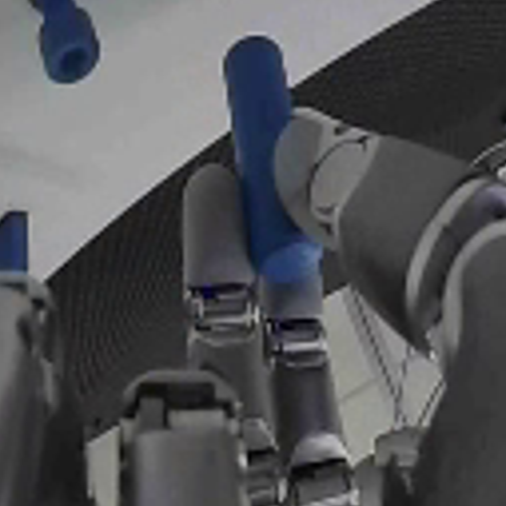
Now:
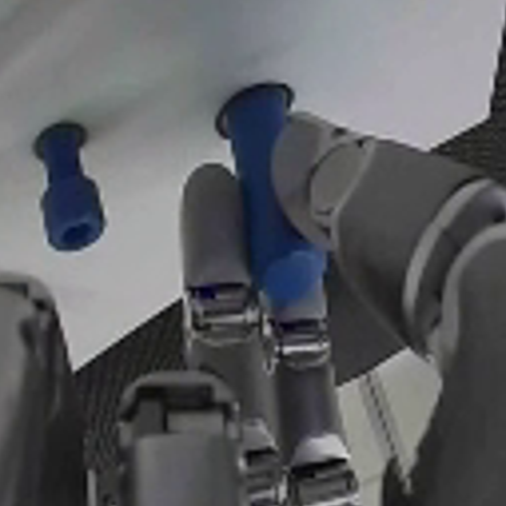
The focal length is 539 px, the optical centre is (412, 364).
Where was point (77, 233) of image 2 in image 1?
[73, 59]
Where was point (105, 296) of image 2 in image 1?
[100, 164]
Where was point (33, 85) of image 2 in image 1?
out of view
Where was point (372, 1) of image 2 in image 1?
out of view
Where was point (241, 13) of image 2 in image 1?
out of view
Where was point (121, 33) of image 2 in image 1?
out of view
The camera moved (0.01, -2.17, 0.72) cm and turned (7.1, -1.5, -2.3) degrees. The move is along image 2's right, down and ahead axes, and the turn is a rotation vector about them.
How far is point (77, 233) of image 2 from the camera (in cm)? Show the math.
Match in image 1: (73, 59)
Lens distortion: too large to triangulate
Depth ≈ 9.9 cm
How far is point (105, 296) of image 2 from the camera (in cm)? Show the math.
Match in image 1: (100, 164)
Lens distortion: too large to triangulate
Depth ≈ 18.6 cm
